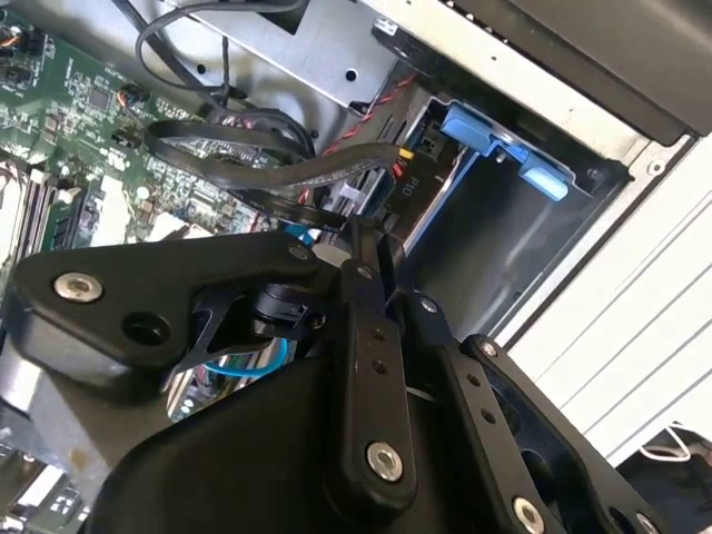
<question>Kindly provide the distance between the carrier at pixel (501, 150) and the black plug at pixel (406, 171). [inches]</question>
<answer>Roughly 1.8 inches.</answer>
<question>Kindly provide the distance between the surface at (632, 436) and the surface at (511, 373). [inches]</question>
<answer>Roughly 15.1 inches.</answer>
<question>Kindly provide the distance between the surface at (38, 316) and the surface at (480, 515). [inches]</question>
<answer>Roughly 2.9 inches.</answer>
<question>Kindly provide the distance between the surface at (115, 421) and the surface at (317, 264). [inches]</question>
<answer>Roughly 2.5 inches.</answer>
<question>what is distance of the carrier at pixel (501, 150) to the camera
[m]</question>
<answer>It's 0.172 metres away.</answer>
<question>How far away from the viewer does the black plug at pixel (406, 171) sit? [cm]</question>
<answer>I'd say 15.4 centimetres.</answer>
